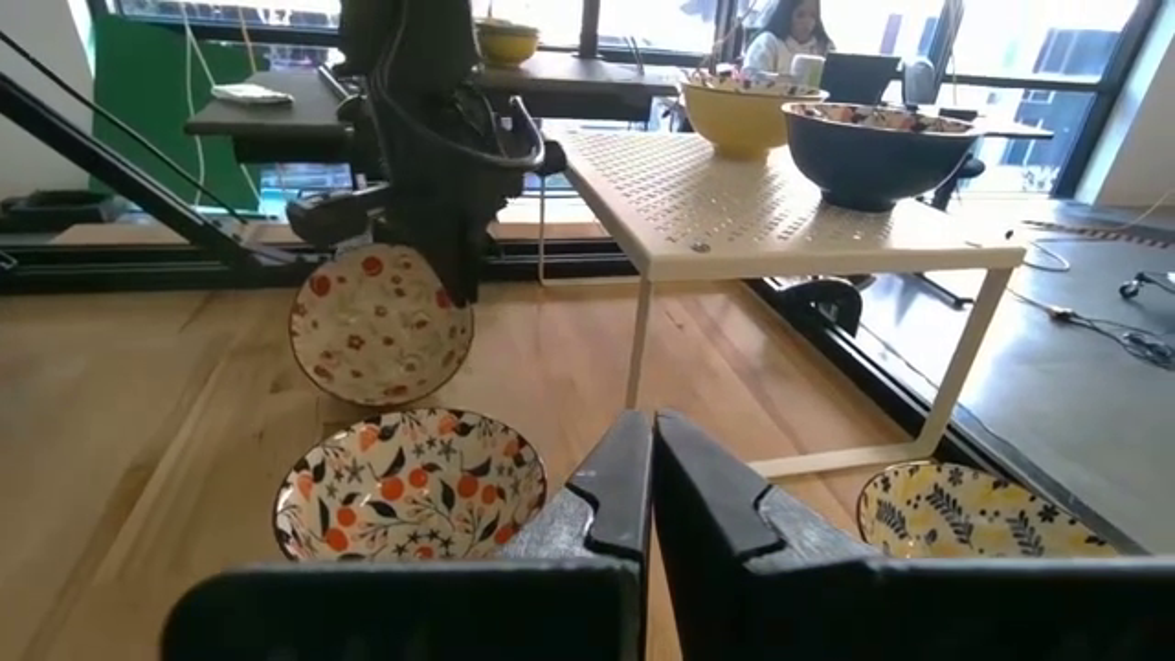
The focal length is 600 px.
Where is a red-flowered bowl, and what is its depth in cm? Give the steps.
Pixel: (380, 331)
Edge pixels: (318, 268), (434, 388)
Apparent size = √((434 - 318)² + (388 - 268)²) = 167 px
True size ≈ 11.4 cm
Distance = focal length × true size / apparent size = 600 × 11.4 / 167 = 41.0 cm
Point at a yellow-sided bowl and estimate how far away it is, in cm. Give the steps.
Pixel: (737, 118)
Edge pixels: (750, 159), (753, 89)
Apparent size = √((753 - 750)² + (159 - 89)²) = 70 px
True size ≈ 5.8 cm
Distance = focal length × true size / apparent size = 600 × 5.8 / 70 = 49.7 cm
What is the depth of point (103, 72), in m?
2.662
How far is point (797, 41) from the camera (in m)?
2.769
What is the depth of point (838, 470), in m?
0.393
